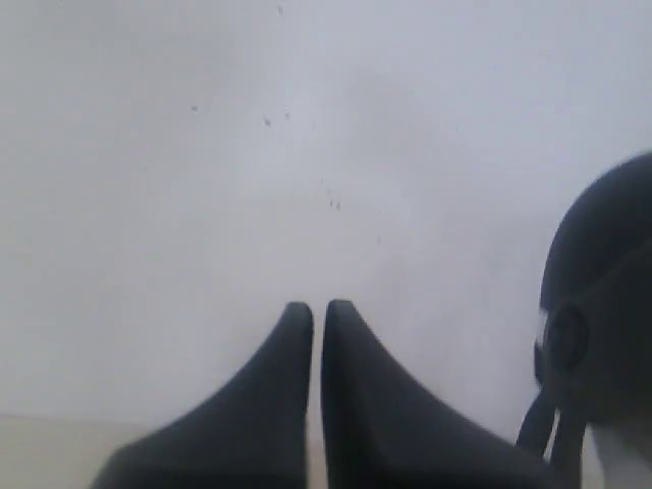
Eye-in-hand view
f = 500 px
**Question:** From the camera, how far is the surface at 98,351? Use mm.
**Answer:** Depth: 629 millimeters.

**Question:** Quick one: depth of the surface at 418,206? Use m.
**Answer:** The surface at 418,206 sits about 0.656 meters away.

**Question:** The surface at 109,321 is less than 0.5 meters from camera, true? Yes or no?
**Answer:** No

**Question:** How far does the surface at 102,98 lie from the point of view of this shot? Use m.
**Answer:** About 0.610 meters.

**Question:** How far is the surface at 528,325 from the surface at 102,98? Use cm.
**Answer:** Roughly 61.3 centimeters in a straight line.

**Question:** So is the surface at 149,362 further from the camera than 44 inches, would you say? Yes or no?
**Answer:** No

